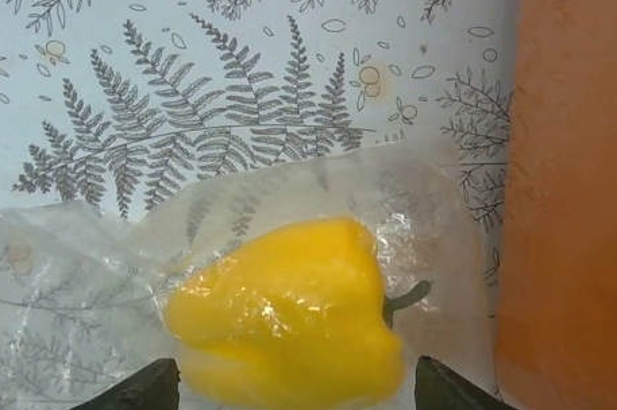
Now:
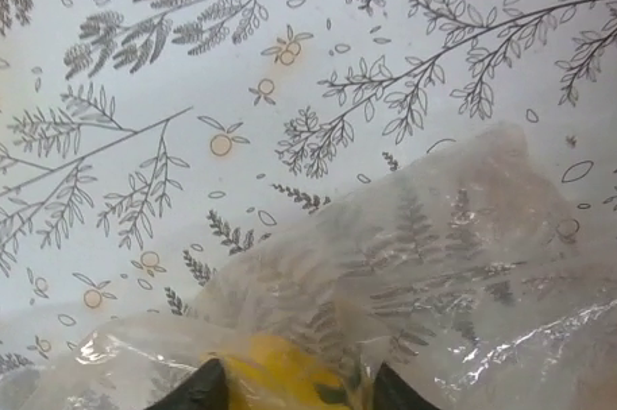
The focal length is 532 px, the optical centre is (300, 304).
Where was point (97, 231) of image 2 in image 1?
[6, 6]
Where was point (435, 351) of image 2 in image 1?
[293, 187]
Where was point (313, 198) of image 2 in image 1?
[223, 36]
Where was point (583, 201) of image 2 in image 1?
[423, 95]
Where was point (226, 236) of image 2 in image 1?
[136, 47]
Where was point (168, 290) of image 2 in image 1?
[66, 81]
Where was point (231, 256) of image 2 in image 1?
[137, 66]
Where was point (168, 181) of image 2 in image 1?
out of view
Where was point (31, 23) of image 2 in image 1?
out of view
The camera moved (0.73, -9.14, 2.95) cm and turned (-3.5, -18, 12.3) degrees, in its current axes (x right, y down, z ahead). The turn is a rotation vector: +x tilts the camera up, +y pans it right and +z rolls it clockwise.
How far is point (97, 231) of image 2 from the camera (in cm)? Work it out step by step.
Same point in image 1: (6, 6)
Lens distortion: small
With the camera's turn undone = (6, 6) rotated by (3.5, 18, -12.3) degrees = (139, 50)
Parallax in y = 50 - 231 = -181 px
Pixels from centre = 50 - 304 = -254 px
Depth = (focal length × move down - pixels from centre × move ahead) / parallax = (532 × (-9.14) - (-254) × 2.95) / (-181) = (-4862.48 - (-749.3)) / (-181) = -4113.18 / (-181) = 22.7 cm
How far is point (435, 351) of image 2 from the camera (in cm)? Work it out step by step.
Same point in image 1: (293, 187)
Lens distortion: small
With the camera's turn undone = (293, 187) rotated by (3.5, 18, -12.3) degrees = (434, 133)
Parallax in y = 133 - 351 = -218 px
Pixels from centre = 133 - 304 = -171 px
Depth = (focal length × move down - pixels from centre × move ahead) / parallax = (532 × (-9.14) - (-171) × 2.95) / (-218) = (-4862.48 - (-504.45)) / (-218) = -4358.03 / (-218) = 20.0 cm
